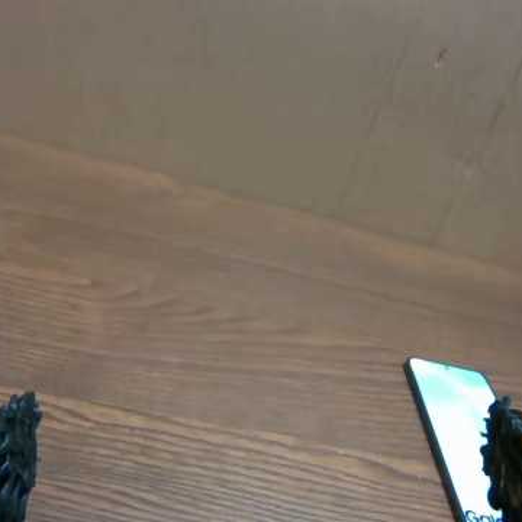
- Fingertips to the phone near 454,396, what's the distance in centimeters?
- 33.1 centimetres
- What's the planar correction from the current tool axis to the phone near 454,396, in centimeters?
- 15.2 centimetres to the right; 19.3 centimetres down
